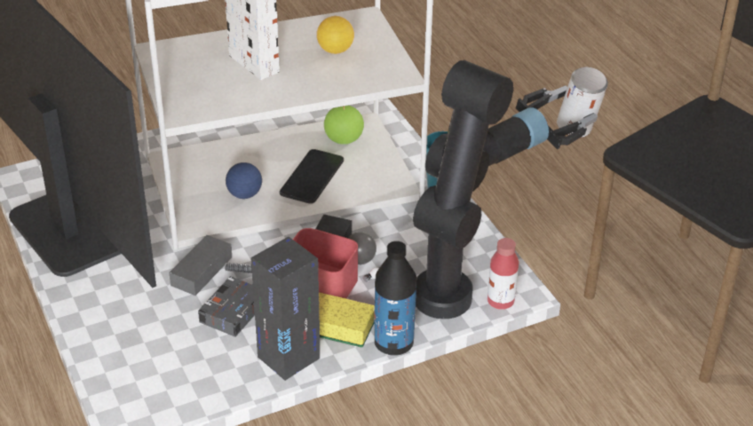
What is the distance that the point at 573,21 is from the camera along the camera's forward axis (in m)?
4.455

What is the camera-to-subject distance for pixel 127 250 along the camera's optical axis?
6.967 feet

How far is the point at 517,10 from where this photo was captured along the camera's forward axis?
14.796 ft

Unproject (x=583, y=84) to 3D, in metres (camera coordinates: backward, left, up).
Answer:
(-2.306, -0.365, 0.226)

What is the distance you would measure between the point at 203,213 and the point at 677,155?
1.283 m

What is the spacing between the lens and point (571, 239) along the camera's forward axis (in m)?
3.579

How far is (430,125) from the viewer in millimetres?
3980

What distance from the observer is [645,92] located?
13.551ft

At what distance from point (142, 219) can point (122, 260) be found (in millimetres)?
293

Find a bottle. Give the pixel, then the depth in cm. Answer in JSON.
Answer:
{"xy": [503, 275], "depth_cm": 214.3}

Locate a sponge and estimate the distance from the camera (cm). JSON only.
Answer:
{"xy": [344, 319], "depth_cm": 211.7}

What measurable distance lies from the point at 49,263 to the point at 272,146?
1.617ft

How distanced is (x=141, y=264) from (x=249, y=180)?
12.77 inches

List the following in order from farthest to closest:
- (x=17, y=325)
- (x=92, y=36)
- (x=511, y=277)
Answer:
(x=92, y=36)
(x=17, y=325)
(x=511, y=277)

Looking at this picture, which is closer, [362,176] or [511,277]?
[511,277]

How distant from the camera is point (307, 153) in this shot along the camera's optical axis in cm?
247.9

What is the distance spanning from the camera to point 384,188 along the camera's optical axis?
2.414 meters

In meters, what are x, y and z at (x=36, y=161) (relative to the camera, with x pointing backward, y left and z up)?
(-2.488, 0.646, 0.097)

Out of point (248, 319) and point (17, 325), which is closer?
point (248, 319)
